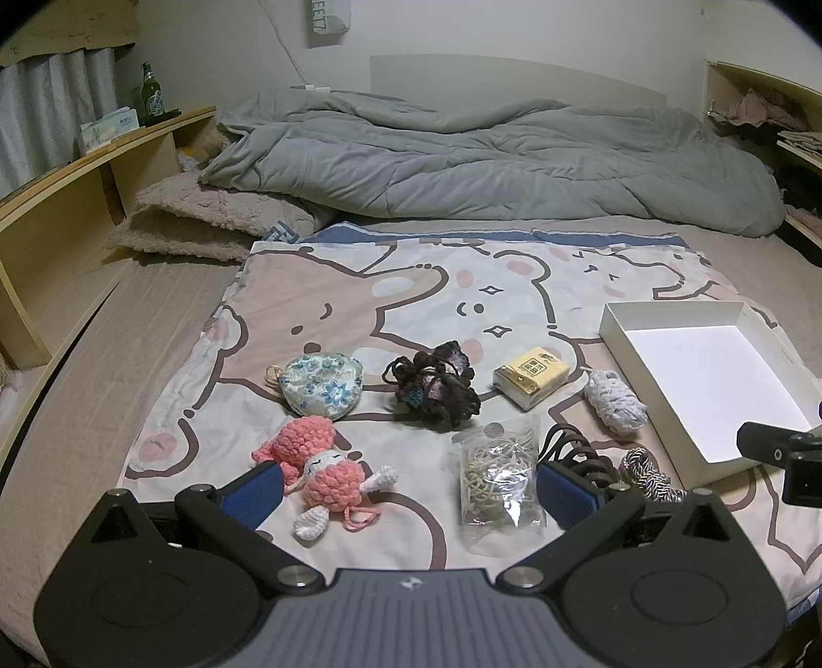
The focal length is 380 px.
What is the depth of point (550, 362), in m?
0.416
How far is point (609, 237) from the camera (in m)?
0.735
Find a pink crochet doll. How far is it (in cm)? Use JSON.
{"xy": [335, 481], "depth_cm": 30.5}
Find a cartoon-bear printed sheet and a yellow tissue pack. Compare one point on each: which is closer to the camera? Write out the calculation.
Cartoon-bear printed sheet: at (375, 302), depth ≈ 56.7 cm
Yellow tissue pack: at (538, 372), depth ≈ 40.6 cm
Comparison: 40.6 < 56.7
Closer to the camera: yellow tissue pack
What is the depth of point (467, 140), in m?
0.933
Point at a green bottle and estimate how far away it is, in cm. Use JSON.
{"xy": [152, 96], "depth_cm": 80.8}
